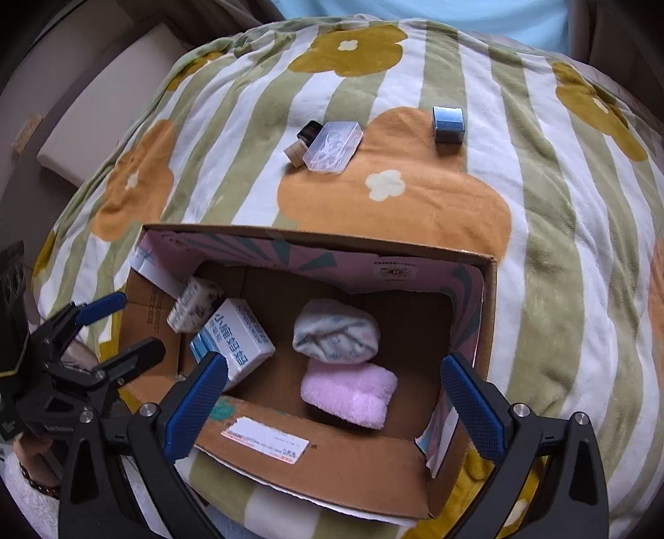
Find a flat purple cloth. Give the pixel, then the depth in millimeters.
I'd need a view that shows the flat purple cloth, and this one doesn't.

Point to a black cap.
x=309, y=129

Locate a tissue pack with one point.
x=194, y=304

